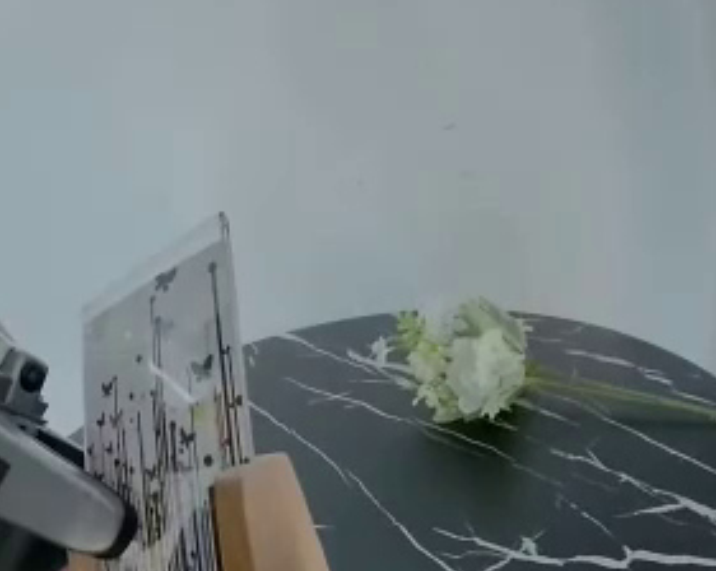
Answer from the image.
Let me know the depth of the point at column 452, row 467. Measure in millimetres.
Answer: Its depth is about 275 millimetres.
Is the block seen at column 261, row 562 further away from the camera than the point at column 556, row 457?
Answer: No
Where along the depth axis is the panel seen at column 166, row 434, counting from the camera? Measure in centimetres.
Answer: It's about 10.7 centimetres away.
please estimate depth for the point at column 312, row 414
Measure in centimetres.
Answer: Approximately 38.7 centimetres.
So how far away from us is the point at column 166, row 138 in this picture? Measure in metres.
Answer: Roughly 0.651 metres from the viewpoint.
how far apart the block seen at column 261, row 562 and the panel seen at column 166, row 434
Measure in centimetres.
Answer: 5.4 centimetres
